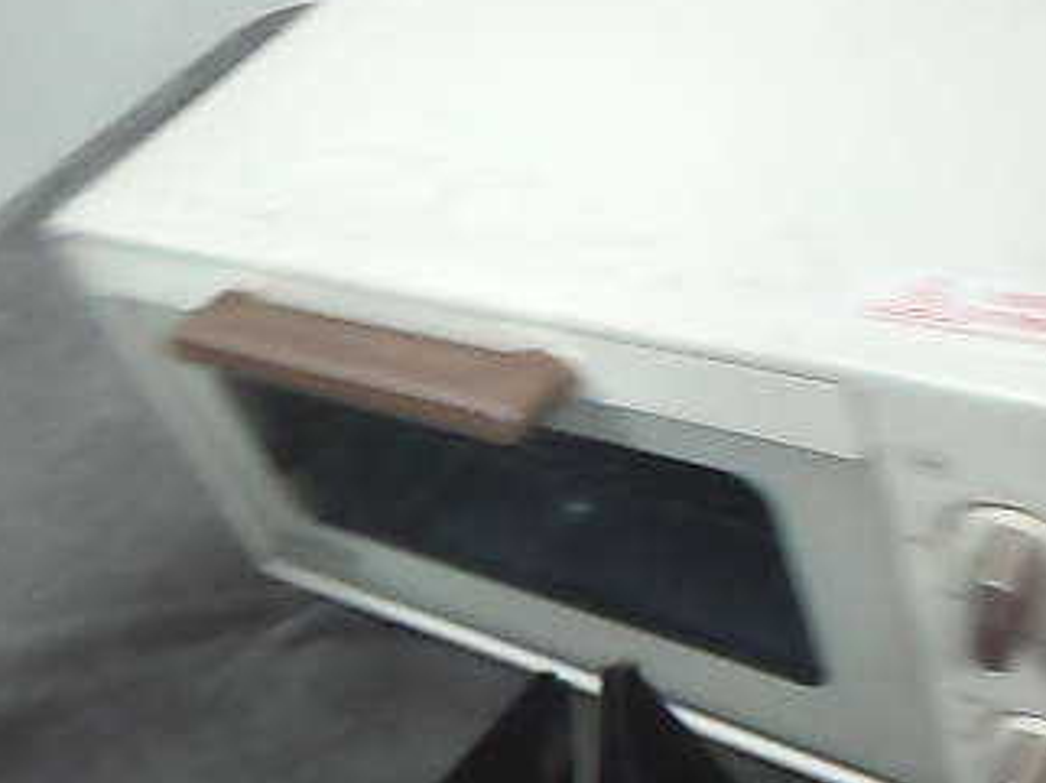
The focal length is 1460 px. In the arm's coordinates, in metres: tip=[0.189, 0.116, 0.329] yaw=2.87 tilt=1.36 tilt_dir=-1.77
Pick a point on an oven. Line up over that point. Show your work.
Oven: at (774, 388)
Where the gripper would land: below the picture
Gap right in the picture ≈ 0.012 m
Gap up in the picture ≈ 0.192 m
Picture right, in the arm's axes = (cos(yaw), sin(yaw)) = (cos(2.87), sin(2.87)) = (-0.963, 0.268)
Picture up, in the arm's axes = (-sin(yaw), cos(yaw)) = (-0.268, -0.963)
Move = gap right · picture right + gap up · picture up = 0.012 · (-0.963, 0.268) + 0.192 · (-0.268, -0.963) = (-0.063, -0.182) m
New position = tip + move = (0.189, 0.116) + (-0.063, -0.182) = (0.126, -0.066) m
Length of the move = √((-0.063)² + (-0.182)²) = 0.193 m
Already lined up (within 0.02 m)? 0.193 ≥ 0.02, so no
